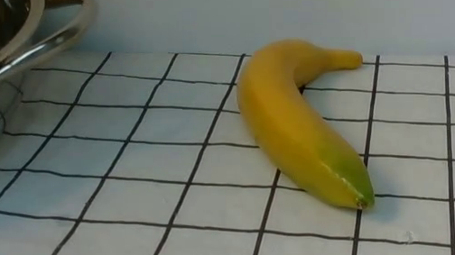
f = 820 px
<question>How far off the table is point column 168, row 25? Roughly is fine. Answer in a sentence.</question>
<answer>It's 2 cm up.</answer>
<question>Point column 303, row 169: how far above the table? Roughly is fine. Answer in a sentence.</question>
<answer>Its height is 2 cm.</answer>
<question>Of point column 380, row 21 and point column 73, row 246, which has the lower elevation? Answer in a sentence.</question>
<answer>It's point column 73, row 246.</answer>
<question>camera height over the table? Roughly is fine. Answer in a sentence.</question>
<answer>The camera is at 26 cm.</answer>
